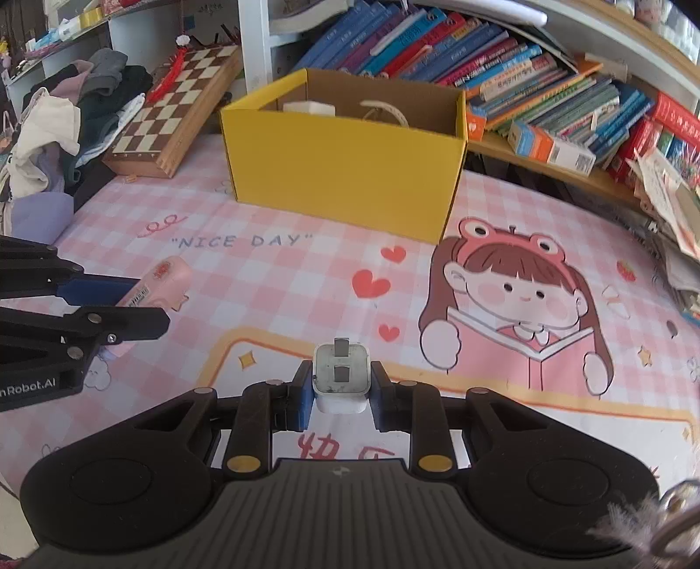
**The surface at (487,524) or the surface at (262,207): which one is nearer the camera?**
the surface at (487,524)

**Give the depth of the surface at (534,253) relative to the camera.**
32.5 centimetres

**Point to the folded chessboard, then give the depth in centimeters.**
(174,104), 40.0 centimetres

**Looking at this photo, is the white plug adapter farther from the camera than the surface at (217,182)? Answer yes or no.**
no

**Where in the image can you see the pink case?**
(158,280)

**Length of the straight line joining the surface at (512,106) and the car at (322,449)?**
no car in view

